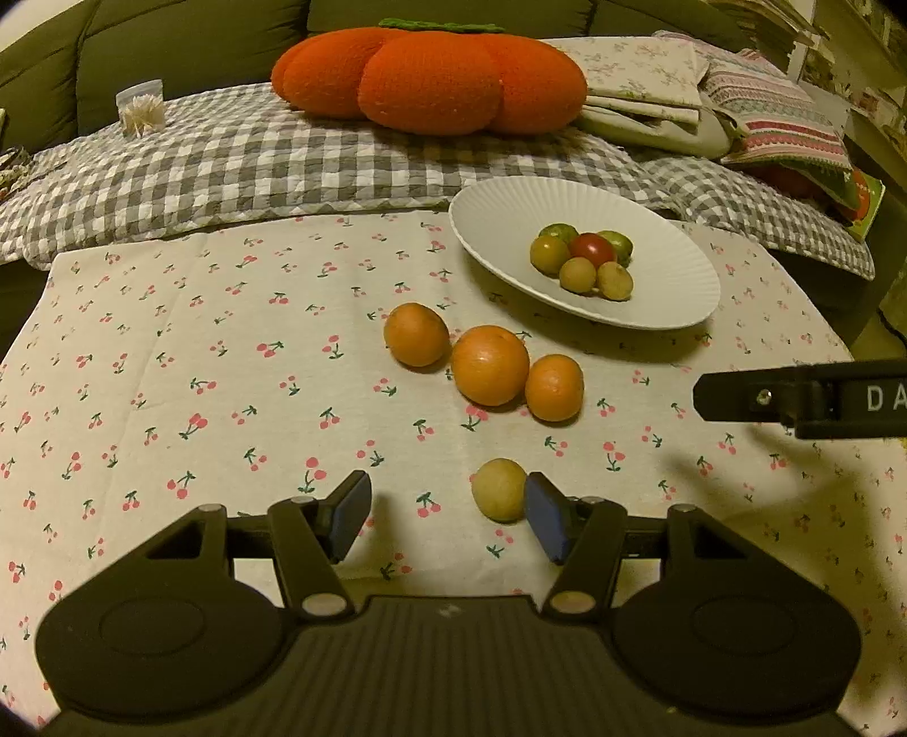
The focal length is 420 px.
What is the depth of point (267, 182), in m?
0.321
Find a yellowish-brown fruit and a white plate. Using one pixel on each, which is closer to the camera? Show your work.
Yellowish-brown fruit: at (417, 336), depth ≈ 22.1 cm
White plate: at (496, 216), depth ≈ 32.0 cm
Compare the depths: 22.1 < 32.0
Answer: yellowish-brown fruit
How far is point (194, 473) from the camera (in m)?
0.181
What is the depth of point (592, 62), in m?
0.509
